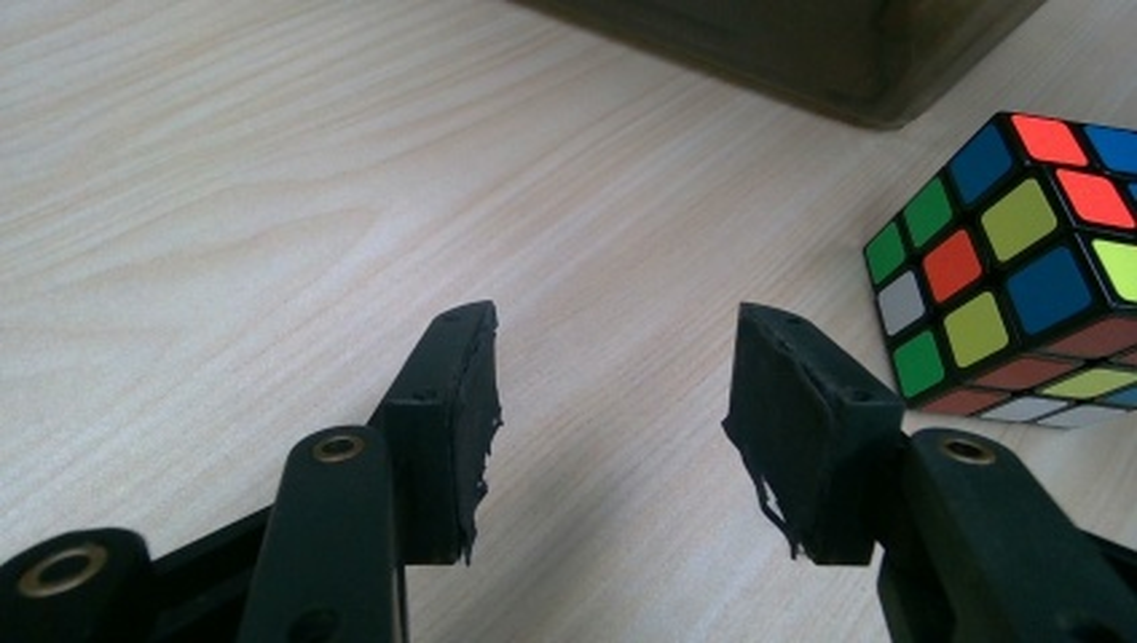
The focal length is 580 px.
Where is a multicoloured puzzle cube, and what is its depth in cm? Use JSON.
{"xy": [1020, 253], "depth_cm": 13.1}
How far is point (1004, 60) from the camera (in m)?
0.256
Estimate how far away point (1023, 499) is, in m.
0.055
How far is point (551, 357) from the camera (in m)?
0.152
